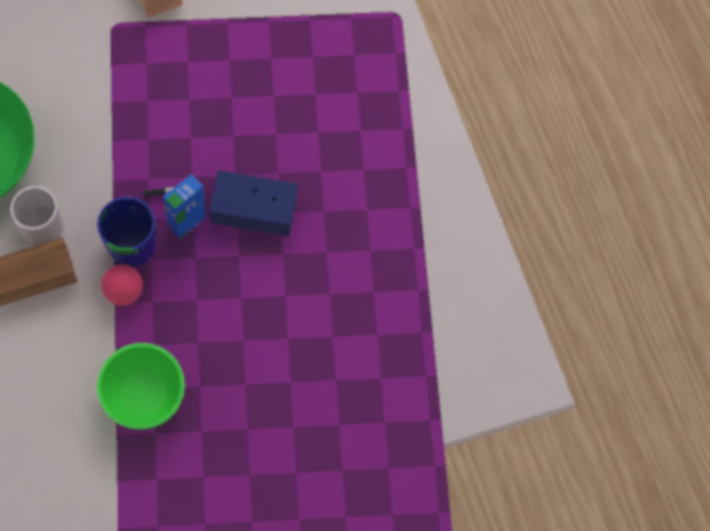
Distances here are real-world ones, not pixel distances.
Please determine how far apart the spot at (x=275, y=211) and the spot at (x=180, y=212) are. about 0.096 metres
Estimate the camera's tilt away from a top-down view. about 20°
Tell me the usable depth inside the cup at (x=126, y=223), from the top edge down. about 0.056 metres
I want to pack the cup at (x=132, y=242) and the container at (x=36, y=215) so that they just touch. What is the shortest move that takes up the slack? about 0.042 metres
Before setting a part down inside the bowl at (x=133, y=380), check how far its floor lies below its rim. about 0.032 metres
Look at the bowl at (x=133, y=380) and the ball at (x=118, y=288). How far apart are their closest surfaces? about 0.047 metres
